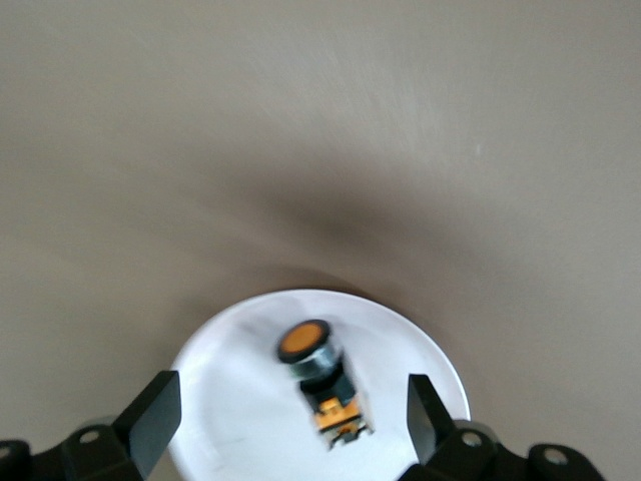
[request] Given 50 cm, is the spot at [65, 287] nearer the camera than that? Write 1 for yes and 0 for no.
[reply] 1
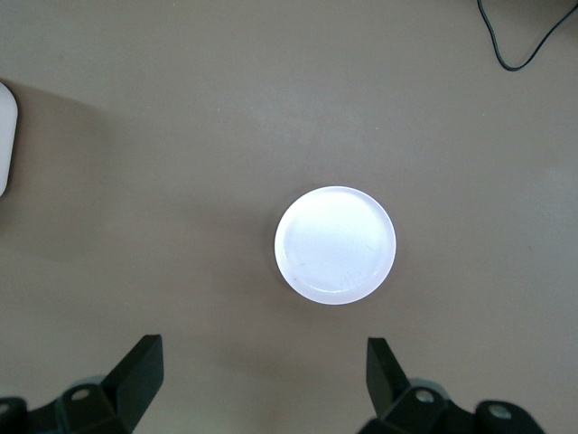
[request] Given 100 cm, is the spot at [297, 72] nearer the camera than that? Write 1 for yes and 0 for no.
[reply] 1
